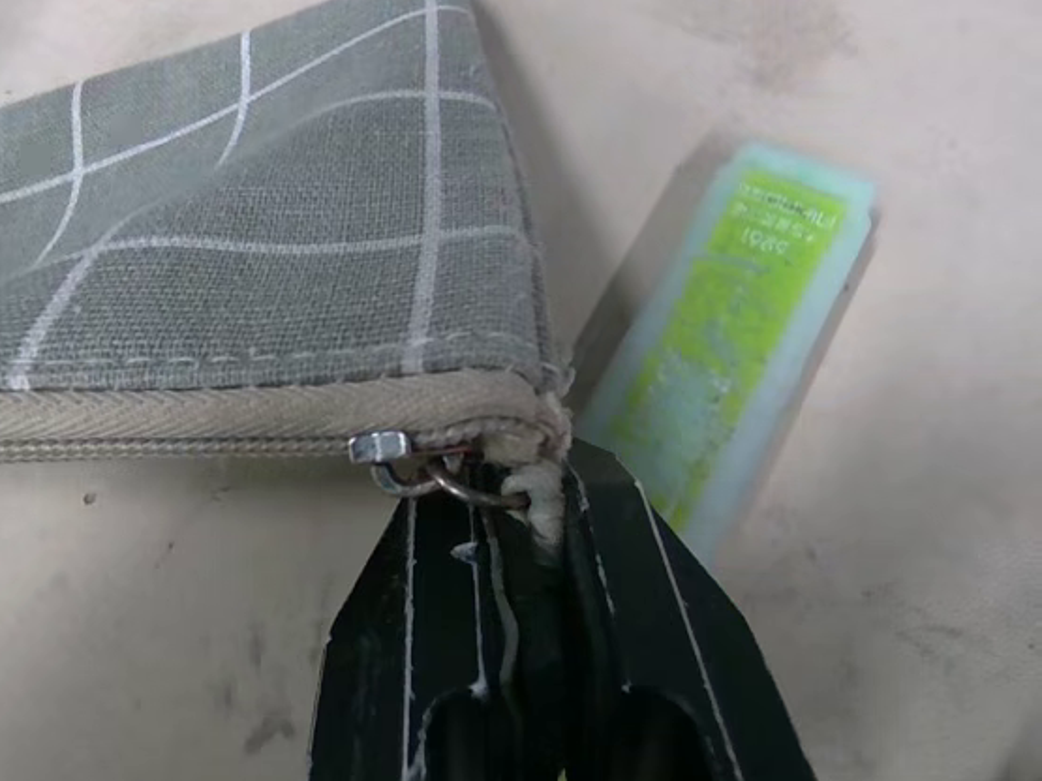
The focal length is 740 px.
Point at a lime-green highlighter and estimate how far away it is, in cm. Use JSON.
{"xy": [697, 389], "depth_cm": 10.8}
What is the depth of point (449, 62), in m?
0.122
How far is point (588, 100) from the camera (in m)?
0.147
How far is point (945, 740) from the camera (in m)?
0.094
